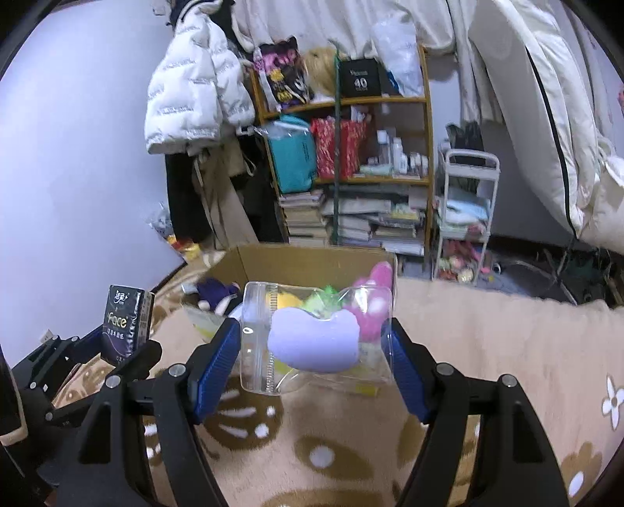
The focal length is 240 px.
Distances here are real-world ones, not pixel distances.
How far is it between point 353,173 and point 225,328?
3.096ft

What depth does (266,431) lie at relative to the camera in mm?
226

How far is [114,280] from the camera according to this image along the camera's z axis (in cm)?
92.0

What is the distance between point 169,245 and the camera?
1185mm

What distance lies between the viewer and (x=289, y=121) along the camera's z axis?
0.862 metres

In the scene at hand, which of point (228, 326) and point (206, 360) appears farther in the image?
point (228, 326)

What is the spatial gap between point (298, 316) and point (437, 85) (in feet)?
3.945

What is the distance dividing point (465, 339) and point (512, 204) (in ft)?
3.610

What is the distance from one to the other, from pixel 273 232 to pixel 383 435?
1.132 m

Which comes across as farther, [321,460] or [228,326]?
[321,460]

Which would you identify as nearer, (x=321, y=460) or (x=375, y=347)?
(x=375, y=347)

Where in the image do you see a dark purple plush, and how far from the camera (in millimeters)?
[217, 293], 289 millimeters

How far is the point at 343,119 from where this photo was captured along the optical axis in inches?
31.74

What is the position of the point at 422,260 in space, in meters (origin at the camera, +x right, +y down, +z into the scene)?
(0.515, 0.008, 1.027)

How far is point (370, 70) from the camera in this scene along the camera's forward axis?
0.668m

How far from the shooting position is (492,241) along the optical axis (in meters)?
1.044

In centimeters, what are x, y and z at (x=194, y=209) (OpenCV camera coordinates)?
(-54.2, -22.9, 101.3)

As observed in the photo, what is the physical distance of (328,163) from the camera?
0.921m
